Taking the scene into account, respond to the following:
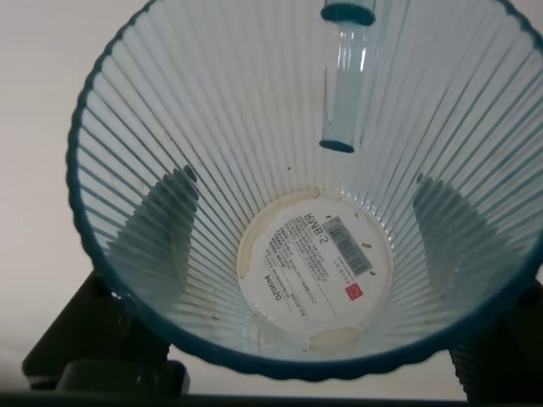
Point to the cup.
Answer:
(315, 266)

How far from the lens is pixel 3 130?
0.374 metres

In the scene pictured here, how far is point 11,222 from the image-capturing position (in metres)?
0.388

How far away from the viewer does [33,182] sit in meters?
0.380

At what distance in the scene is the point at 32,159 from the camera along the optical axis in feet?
1.237

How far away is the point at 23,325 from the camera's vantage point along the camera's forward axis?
408 mm

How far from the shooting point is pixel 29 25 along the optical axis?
13.69 inches
